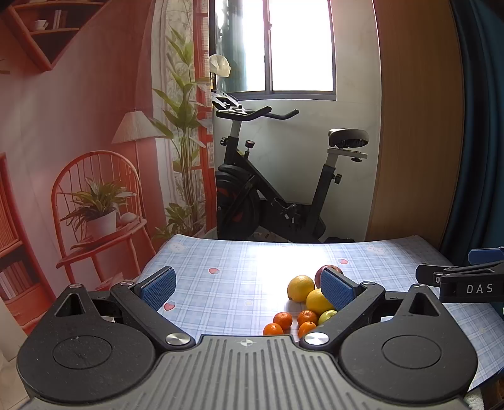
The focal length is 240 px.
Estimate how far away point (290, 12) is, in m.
1.19
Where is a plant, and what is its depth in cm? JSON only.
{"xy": [104, 198], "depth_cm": 79.0}
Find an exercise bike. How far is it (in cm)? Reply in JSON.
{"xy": [242, 211], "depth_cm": 145.1}
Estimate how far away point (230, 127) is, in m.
1.47
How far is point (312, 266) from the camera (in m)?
0.60
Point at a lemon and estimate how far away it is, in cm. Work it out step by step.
Position in the image: (301, 285)
Edge pixels: (291, 300), (308, 276)
Span in the image = sqrt((308 - 291)^2 + (300 - 276)^2) = 29 px
Real span ≈ 6.1 cm
Distance = focal length * real span / span in the image = 240 * 6.1 / 29 = 50.5 cm
